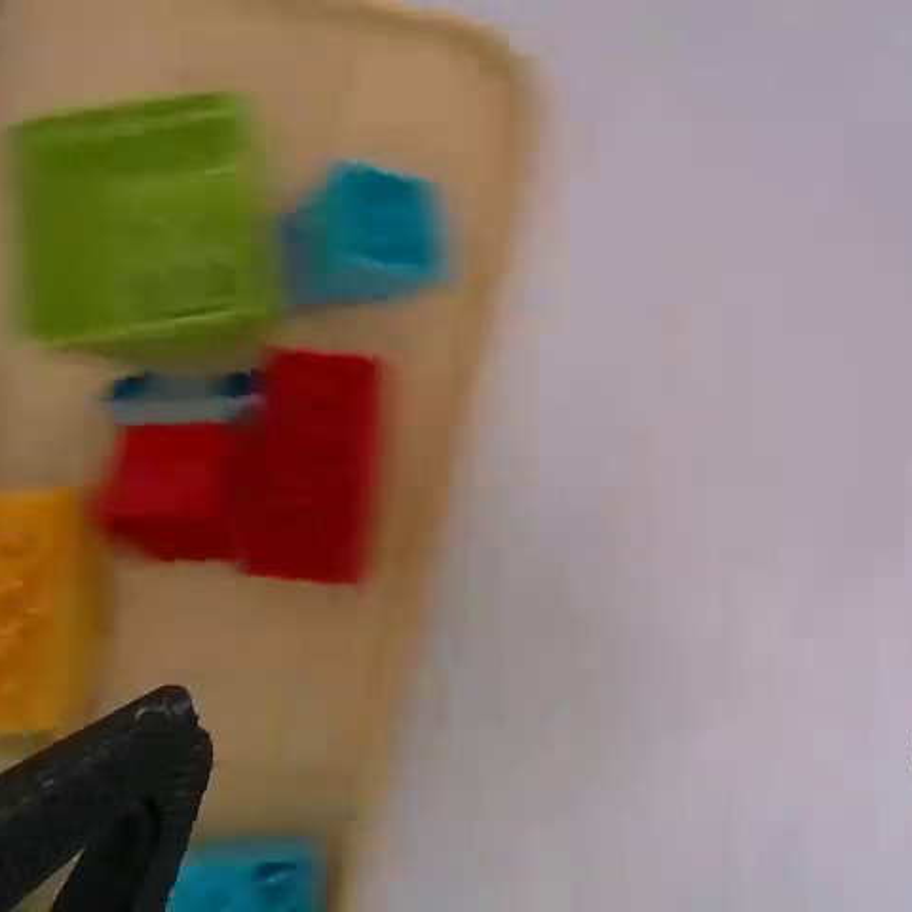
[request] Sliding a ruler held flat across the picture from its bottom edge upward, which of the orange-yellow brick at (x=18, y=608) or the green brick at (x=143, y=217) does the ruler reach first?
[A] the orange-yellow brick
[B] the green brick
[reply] [A]
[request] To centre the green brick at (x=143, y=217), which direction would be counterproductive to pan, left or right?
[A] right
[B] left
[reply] [A]
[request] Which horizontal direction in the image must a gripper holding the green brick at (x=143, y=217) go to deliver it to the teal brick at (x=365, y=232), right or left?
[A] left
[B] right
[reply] [B]
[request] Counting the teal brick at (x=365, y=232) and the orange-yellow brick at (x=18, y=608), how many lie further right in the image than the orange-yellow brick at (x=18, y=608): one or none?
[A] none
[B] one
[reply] [B]
